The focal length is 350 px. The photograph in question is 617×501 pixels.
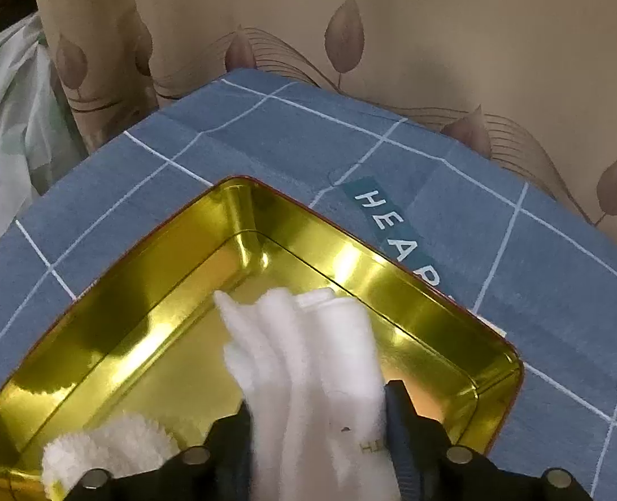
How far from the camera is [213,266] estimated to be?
0.199 metres

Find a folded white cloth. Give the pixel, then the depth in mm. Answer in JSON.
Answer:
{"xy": [316, 403], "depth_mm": 94}

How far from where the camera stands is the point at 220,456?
0.240ft

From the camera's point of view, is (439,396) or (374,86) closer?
(439,396)

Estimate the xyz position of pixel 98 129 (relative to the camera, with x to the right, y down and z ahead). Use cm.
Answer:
(-33.8, -20.7, 46.9)

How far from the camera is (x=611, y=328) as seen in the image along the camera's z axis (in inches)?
6.85

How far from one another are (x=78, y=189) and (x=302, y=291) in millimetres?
211

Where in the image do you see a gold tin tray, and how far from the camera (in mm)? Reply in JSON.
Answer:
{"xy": [140, 278], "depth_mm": 165}

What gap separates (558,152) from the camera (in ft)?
0.747

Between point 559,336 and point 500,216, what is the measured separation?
9.9 cm

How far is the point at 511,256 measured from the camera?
210 millimetres

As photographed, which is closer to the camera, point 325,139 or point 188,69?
point 325,139

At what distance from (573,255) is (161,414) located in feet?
0.975

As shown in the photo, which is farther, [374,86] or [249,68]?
[249,68]

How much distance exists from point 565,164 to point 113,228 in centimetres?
35.9

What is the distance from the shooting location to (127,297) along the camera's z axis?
163 mm

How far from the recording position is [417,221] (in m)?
0.226

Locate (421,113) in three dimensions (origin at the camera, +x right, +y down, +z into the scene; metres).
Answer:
(0.101, -0.129, 0.292)

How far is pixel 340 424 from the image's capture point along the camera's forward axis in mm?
95
